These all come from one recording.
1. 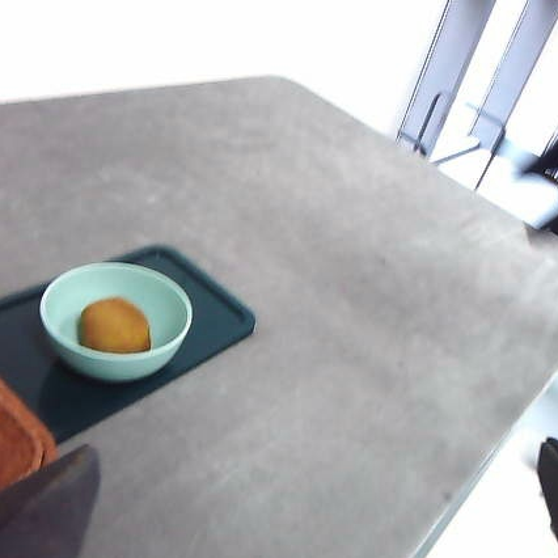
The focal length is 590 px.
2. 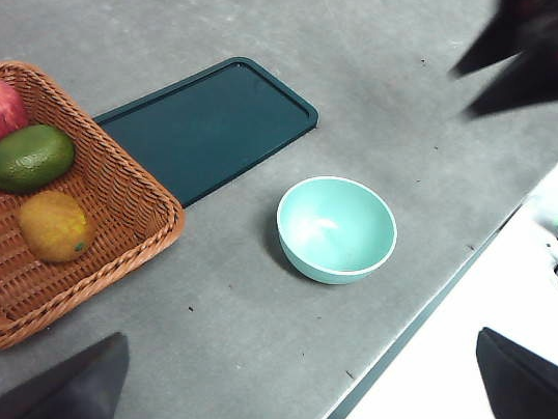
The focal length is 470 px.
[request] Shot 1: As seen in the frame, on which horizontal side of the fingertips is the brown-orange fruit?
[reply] Left.
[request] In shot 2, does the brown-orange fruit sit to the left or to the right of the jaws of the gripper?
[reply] Left.
